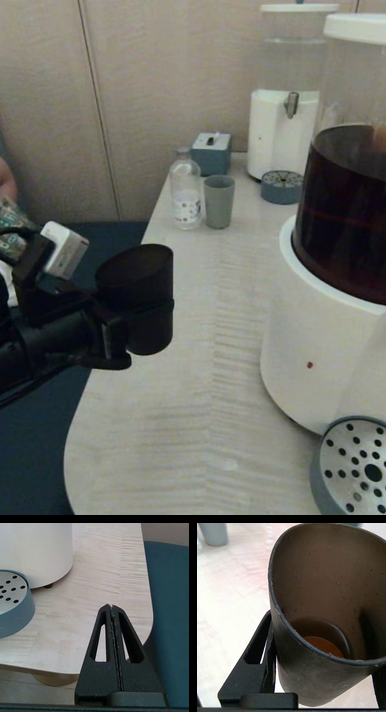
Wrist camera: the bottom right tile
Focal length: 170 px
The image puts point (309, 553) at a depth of 8.8 cm.
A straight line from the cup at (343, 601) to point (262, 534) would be 59.2 cm long.
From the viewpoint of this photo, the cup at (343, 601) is 10.4 cm away.
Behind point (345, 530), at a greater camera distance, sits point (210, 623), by 26.0 cm.
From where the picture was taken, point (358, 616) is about 9.8 cm away.
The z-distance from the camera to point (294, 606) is 11.1 cm.
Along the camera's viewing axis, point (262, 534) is 60.8 cm out.
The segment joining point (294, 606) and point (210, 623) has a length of 28.0 cm.
